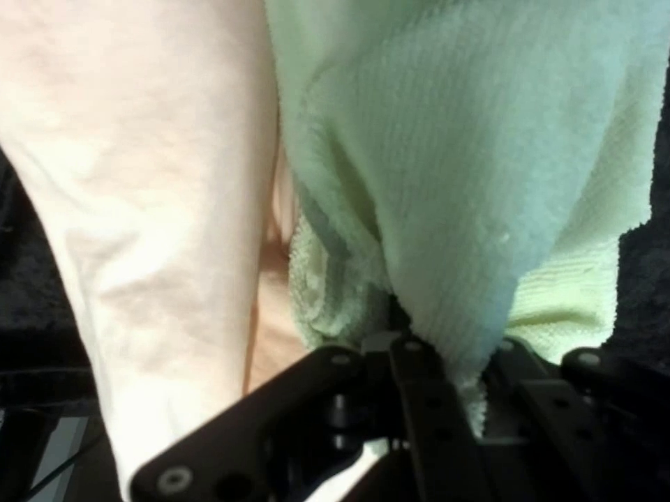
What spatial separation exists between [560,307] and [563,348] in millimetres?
12

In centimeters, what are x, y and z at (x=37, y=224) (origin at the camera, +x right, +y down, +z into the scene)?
(-15.3, -1.4, 26.4)

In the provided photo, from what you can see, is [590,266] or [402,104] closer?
[402,104]

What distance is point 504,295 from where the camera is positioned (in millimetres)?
121

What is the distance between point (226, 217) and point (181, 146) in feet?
0.090

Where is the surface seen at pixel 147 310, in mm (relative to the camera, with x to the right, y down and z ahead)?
(-68, 22, 186)

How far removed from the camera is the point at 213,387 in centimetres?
19.1

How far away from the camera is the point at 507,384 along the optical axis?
0.109 meters

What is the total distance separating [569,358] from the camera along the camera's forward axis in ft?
0.397

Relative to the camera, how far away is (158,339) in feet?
0.619

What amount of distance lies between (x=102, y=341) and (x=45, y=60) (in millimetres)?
100

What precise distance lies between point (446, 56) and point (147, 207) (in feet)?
0.364

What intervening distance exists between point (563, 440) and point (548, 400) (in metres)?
0.012

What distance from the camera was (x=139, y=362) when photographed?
192 millimetres

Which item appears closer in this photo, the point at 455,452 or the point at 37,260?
the point at 455,452

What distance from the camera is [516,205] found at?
0.386 ft

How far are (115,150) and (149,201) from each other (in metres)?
0.020

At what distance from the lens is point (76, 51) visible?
162mm

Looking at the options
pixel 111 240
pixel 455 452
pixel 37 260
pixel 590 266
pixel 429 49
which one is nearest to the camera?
pixel 455 452

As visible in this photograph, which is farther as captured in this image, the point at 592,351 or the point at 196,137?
the point at 196,137

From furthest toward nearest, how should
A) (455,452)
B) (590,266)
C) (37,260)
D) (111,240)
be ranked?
1. (37,260)
2. (111,240)
3. (590,266)
4. (455,452)

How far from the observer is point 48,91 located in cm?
16.7

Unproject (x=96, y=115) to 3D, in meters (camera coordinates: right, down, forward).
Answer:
(-0.078, -0.044, 0.168)
